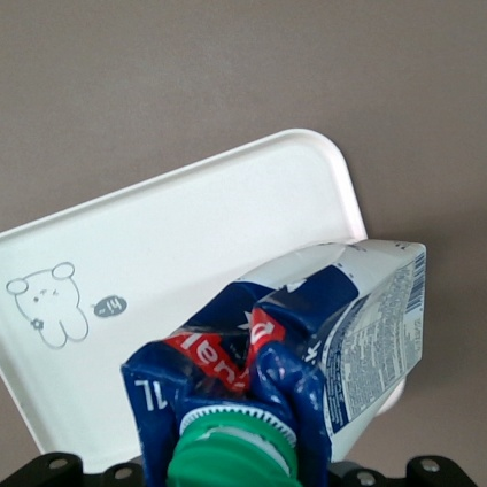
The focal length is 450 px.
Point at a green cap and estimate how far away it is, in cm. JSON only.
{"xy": [233, 479], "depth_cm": 9.3}
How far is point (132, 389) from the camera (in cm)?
10.1
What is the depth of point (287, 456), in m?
0.095
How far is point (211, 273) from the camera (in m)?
0.335
